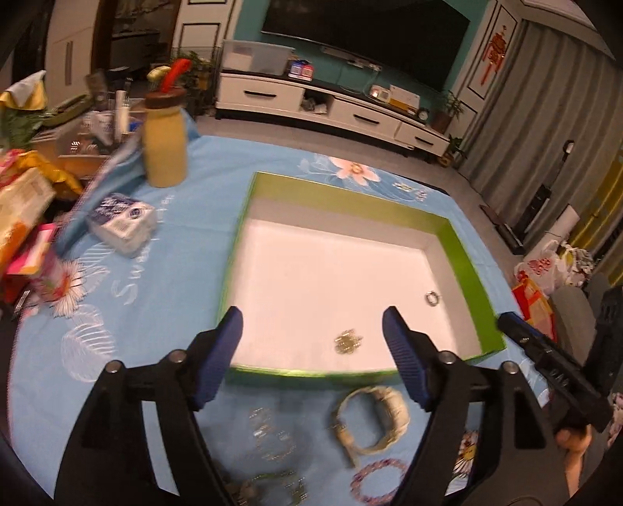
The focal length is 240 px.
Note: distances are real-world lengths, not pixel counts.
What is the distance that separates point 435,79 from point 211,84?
1942 millimetres

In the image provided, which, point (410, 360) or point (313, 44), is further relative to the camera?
point (313, 44)

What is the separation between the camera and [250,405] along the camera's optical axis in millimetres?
161

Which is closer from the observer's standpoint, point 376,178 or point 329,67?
point 376,178

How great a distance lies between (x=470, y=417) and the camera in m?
0.184

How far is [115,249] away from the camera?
209 millimetres

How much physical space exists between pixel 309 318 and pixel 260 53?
1.719 m

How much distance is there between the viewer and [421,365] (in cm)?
7.0

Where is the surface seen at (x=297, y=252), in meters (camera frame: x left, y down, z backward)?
(0.016, 0.006, -0.286)

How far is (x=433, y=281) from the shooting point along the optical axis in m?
0.319

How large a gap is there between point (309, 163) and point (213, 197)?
0.685ft

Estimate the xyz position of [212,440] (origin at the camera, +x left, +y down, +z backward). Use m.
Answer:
(0.079, 0.154, -0.130)

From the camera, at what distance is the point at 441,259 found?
1.029 ft

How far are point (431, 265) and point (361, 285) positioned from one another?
13.8 centimetres

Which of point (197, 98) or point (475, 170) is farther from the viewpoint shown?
point (475, 170)

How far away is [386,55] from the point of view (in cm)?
144.6

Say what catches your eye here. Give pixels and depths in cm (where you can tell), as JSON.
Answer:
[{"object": "wide pale bangle", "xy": [374, 420]}, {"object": "blue floral tablecloth", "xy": [164, 311], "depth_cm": 19.1}, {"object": "small silver ring", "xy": [431, 299]}, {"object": "purple beaded bracelet", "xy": [376, 481]}]

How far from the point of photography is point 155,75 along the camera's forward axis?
7.82 inches
